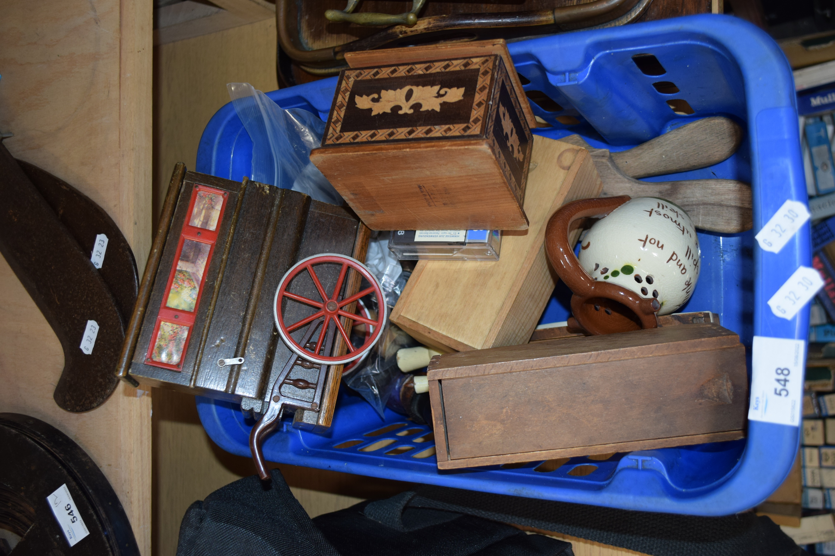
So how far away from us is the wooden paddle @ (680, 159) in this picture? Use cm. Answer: ~67.3 cm
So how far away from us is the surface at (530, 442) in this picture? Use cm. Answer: ~55.1 cm
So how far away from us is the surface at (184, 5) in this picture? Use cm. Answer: ~99.7 cm
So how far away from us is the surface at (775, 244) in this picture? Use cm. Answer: ~50.0 cm
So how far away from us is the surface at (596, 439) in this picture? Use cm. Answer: ~54.1 cm
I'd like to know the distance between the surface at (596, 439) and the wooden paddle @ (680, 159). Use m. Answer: ~0.287 m
